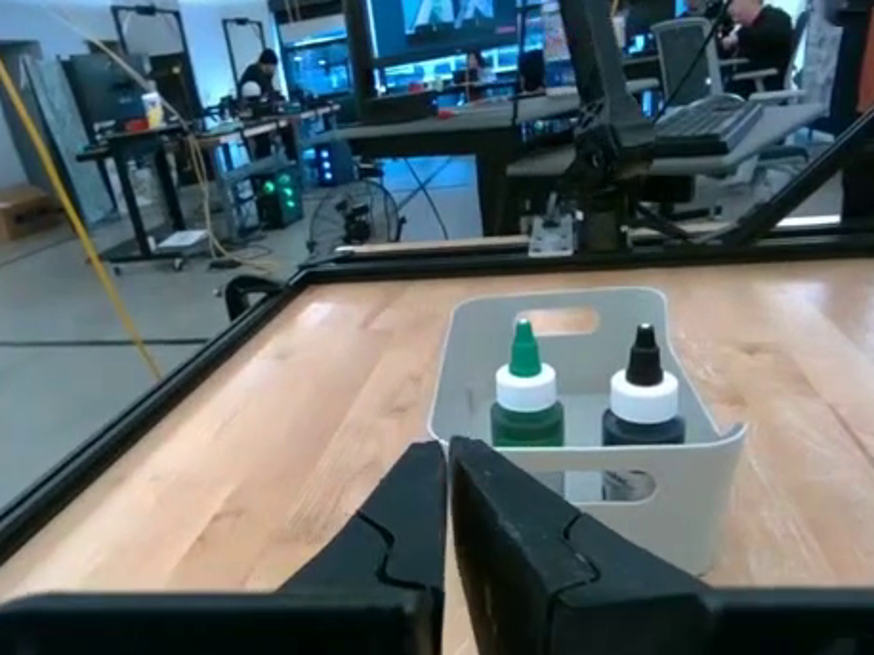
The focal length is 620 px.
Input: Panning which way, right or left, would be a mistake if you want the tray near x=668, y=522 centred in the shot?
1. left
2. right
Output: 1
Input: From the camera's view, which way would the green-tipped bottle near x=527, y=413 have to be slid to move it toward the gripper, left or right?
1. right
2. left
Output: 2
